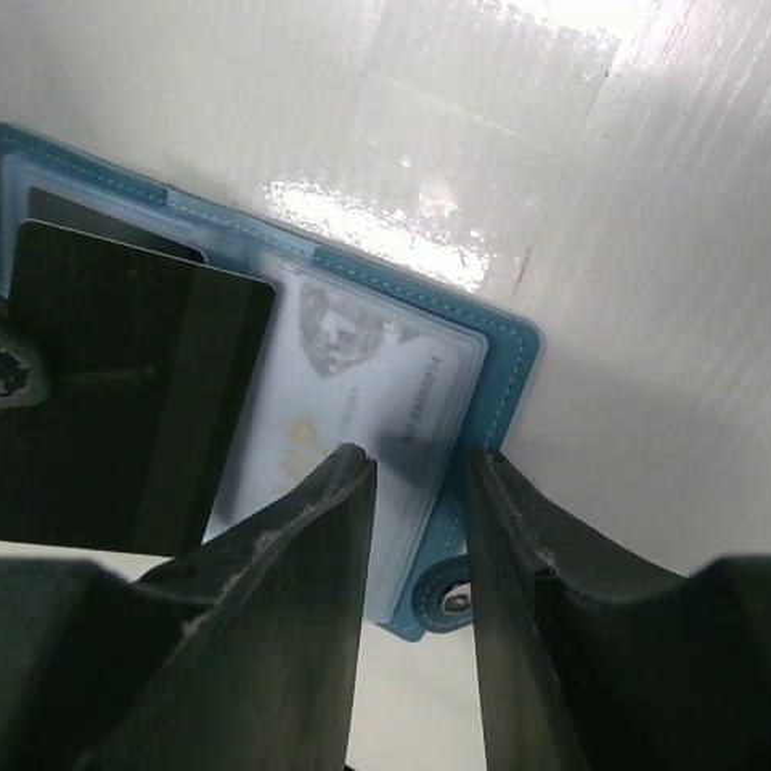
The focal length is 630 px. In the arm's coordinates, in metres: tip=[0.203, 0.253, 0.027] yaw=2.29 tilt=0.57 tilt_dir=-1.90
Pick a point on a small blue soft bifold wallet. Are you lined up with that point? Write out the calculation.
Small blue soft bifold wallet: pixel (379, 360)
Spot straight below the gripper: (426, 445)
Error right in the image ≈ -0.013 m
Error up in the image ≈ 0.020 m
Image right, in the arm's axes = (cos(yaw), sin(yaw)) = (cos(2.29), sin(2.29)) = (-0.659, 0.752)
Image up, in the arm's axes = (-sin(yaw), cos(yaw)) = (-0.752, -0.659)
Move = error right * image right + error up * image up = -0.013 * (-0.659, 0.752) + 0.020 * (-0.752, -0.659) = (-0.006, -0.023) m
Goal = tip + move = (0.203, 0.253) + (-0.006, -0.023) = (0.197, 0.230) m
Distance to move = sqrt((-0.006)^2 + (-0.023)^2) = 0.024 m
Lined up (within 0.02 m)? 0.024 >= 0.02, so no
